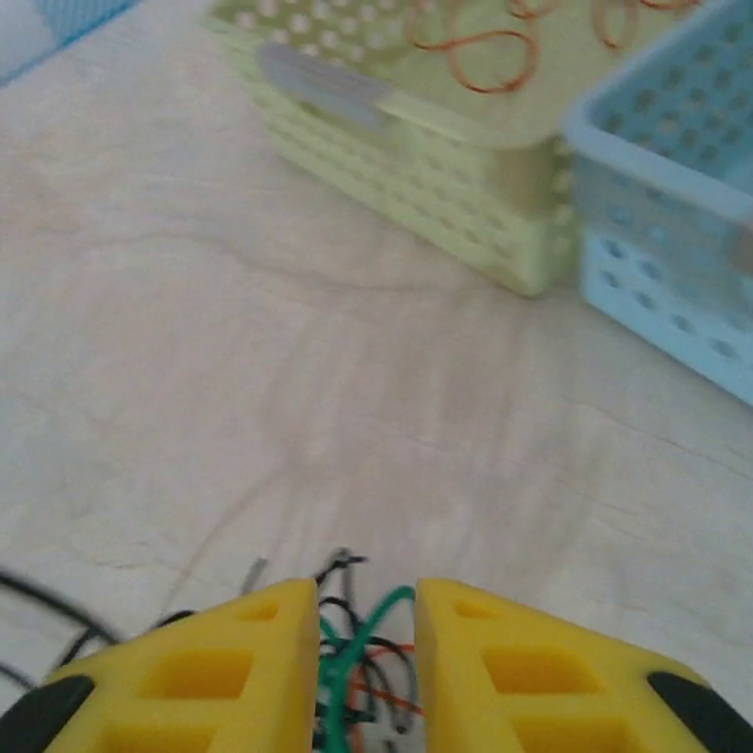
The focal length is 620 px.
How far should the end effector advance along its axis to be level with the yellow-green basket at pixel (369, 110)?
170 mm
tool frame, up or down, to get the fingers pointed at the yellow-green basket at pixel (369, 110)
Up
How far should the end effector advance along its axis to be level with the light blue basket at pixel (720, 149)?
195 mm
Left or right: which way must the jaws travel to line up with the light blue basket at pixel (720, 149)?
Right
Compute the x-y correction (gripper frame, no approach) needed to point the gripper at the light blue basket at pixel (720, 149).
Right: 145 mm / up: 46 mm
